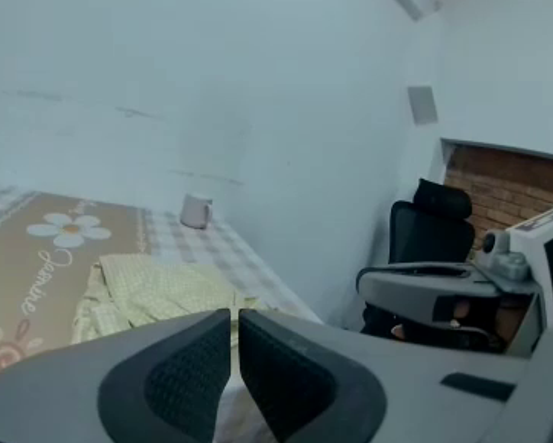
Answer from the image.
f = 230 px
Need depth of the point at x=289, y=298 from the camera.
about 43.3cm
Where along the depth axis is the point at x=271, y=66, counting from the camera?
about 70.6cm
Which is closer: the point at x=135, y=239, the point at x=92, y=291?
the point at x=92, y=291
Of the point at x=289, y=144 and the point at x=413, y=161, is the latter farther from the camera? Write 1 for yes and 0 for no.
1
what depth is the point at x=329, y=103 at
about 88.7cm
